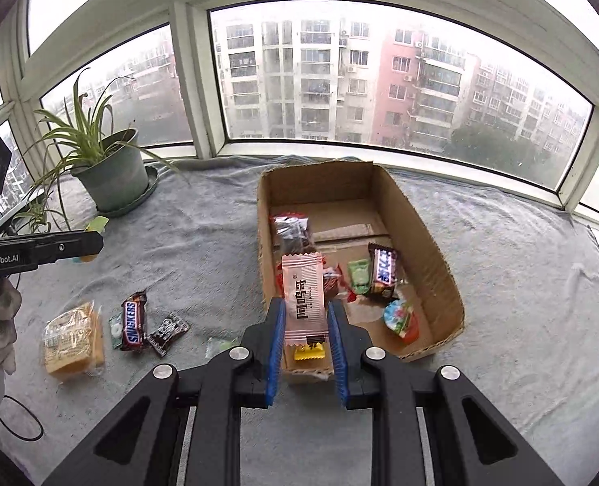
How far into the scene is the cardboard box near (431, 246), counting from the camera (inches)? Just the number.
9.1

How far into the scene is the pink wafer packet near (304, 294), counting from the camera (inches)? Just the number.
4.7

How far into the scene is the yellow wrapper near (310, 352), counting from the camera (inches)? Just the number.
8.1

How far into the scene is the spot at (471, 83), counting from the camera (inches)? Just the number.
11.5

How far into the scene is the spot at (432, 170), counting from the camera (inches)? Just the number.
16.1

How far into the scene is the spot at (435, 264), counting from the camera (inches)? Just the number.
8.9

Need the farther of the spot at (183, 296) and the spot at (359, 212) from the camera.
spot at (359, 212)

